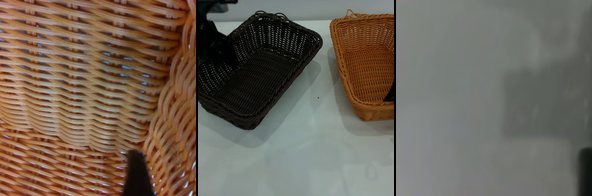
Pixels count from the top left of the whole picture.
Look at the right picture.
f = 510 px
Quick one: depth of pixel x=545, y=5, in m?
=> ~0.176 m
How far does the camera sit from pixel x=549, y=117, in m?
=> ~0.185 m
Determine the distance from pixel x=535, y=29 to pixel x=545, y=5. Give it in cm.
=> ~0.9 cm
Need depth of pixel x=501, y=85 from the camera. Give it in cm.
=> ~17.7 cm
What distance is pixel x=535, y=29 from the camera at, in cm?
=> ~17.7 cm
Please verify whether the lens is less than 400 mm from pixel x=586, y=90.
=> yes
